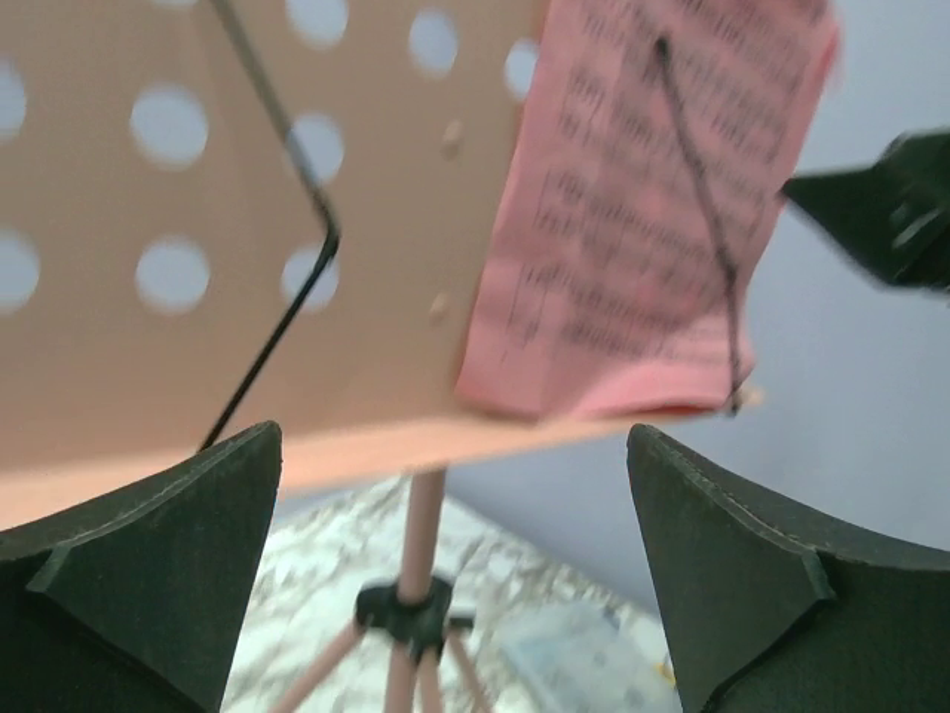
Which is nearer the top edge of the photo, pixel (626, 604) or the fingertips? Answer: the fingertips
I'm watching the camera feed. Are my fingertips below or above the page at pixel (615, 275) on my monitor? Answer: below
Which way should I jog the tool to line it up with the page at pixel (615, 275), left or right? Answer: right
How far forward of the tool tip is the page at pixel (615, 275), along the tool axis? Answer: 13.5cm
